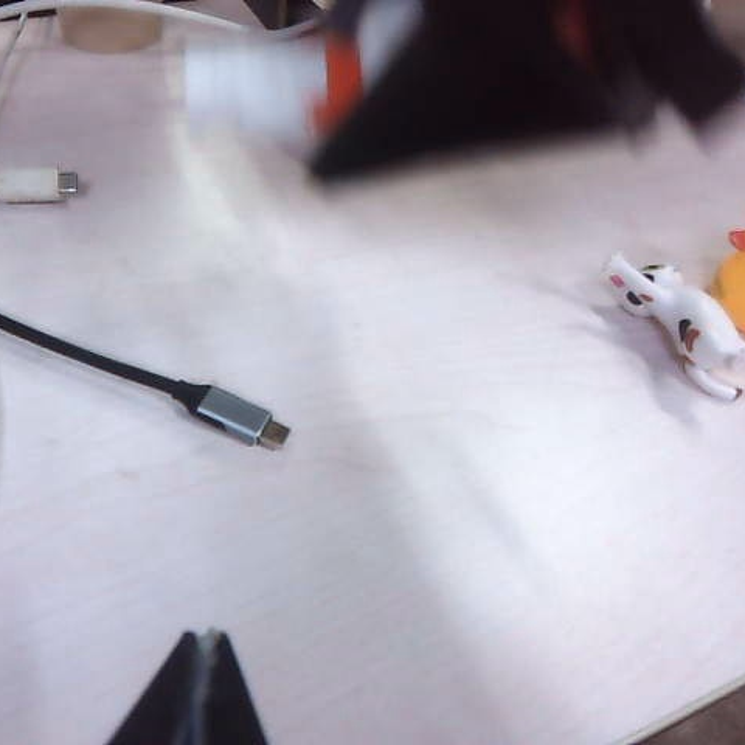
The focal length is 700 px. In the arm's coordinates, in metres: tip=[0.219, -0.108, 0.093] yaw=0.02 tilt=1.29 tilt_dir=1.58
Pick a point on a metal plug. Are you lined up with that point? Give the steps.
Metal plug: at (235, 416)
Where the gripper would land if it went straight down: below the image
Error right in the image ≈ -0.002 m
Error up in the image ≈ 0.096 m
Image right, in the arm's axes = (cos(yaw), sin(yaw)) = (cos(0.02), sin(0.02)) = (1.000, 0.020)
Image up, in the arm's axes = (-sin(yaw), cos(yaw)) = (-0.020, 1.000)
Move = error right × image right + error up × image up = -0.002 × (1.000, 0.020) + 0.096 × (-0.020, 1.000) = (-0.004, 0.096) m
Goal = tip + move = (0.219, -0.108) + (-0.004, 0.096) = (0.215, -0.012) m
Length of the move = √((-0.004)² + 0.096²) = 0.096 m
Lined up (within 0.02 m)? 0.096 ≥ 0.02, so no
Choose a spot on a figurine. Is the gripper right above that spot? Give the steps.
Figurine: at (683, 325)
Where the gripper would land if it went straight down: below the image
Error right in the image ≈ 0.141 m
Error up in the image ≈ 0.135 m
Image right, in the arm's axes = (cos(yaw), sin(yaw)) = (cos(0.02), sin(0.02)) = (1.000, 0.020)
Image up, in the arm's axes = (-sin(yaw), cos(yaw)) = (-0.020, 1.000)
Move = error right × image right + error up × image up = 0.141 × (1.000, 0.020) + 0.135 × (-0.020, 1.000) = (0.138, 0.138) m
Goal = tip + move = (0.219, -0.108) + (0.138, 0.138) = (0.357, 0.030) m
Length of the move = √(0.138² + 0.138²) = 0.195 m
Lined up (within 0.02 m)? 0.195 ≥ 0.02, so no
